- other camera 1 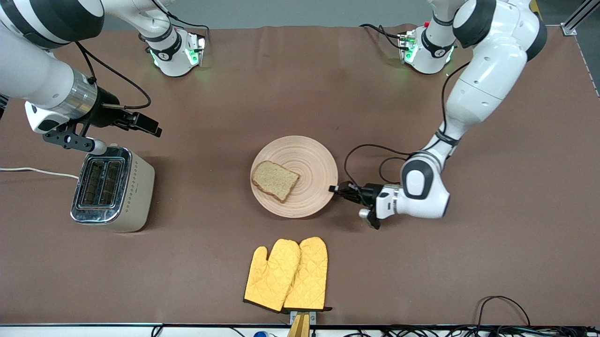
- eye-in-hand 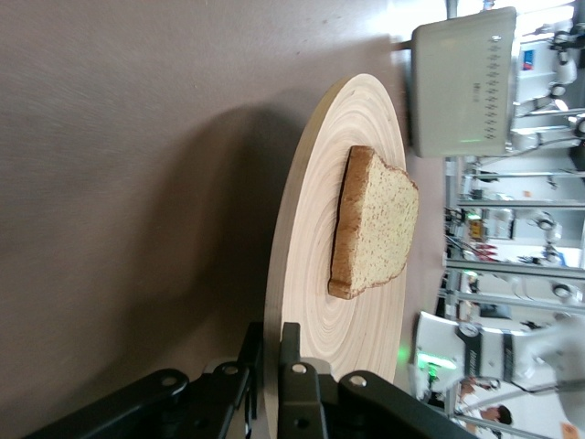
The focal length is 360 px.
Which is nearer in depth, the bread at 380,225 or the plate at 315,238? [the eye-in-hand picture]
The plate.

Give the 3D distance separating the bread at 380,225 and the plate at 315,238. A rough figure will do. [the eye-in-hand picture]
Around 0.08 metres.

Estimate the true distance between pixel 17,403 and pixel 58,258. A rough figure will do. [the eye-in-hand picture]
Around 0.05 metres.

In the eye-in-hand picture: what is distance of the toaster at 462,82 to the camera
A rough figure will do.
Around 0.62 metres.

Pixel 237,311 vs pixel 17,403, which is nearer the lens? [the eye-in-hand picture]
Pixel 17,403.

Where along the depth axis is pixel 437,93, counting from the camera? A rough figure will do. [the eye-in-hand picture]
Around 0.65 metres.

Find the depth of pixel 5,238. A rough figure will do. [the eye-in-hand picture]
Around 0.12 metres.

